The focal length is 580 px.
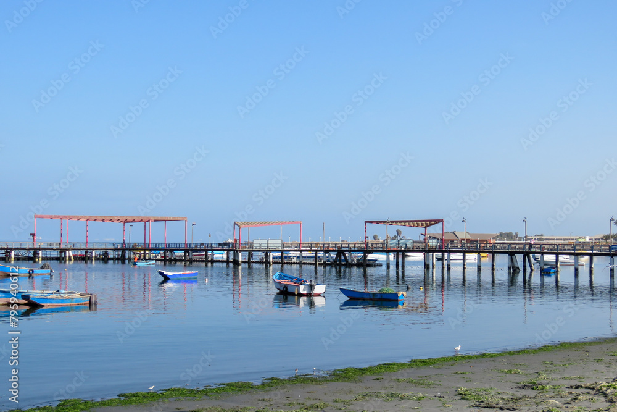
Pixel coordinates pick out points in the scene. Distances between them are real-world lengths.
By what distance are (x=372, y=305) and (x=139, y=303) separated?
61.3ft

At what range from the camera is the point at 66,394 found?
1895 centimetres

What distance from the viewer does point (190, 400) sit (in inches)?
695

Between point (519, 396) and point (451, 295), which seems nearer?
point (519, 396)

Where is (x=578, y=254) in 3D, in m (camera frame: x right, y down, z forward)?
(33.83, 6.11, 72.56)

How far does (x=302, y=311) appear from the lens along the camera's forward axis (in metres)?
43.0

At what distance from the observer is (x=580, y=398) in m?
16.5

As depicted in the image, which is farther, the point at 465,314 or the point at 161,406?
the point at 465,314

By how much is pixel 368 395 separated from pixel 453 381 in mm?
3572

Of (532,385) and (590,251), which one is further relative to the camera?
(590,251)

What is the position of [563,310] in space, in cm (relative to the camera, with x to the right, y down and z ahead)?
(1939, 792, 4400)

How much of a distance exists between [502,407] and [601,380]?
5.24 meters

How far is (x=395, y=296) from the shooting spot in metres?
46.7

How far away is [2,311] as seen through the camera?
128 ft

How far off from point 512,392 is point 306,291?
3585 cm

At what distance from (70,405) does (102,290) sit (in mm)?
40594

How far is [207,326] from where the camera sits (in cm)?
3494

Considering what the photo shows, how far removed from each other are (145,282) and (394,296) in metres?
33.7

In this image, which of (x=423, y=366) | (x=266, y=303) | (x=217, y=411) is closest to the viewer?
(x=217, y=411)

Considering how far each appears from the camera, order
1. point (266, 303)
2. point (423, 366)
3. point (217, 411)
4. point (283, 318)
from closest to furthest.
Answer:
point (217, 411) → point (423, 366) → point (283, 318) → point (266, 303)

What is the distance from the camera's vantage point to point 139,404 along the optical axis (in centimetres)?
1714

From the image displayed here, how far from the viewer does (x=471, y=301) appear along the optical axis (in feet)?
165

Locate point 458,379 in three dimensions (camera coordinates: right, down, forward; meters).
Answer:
(5.14, 5.95, 19.88)
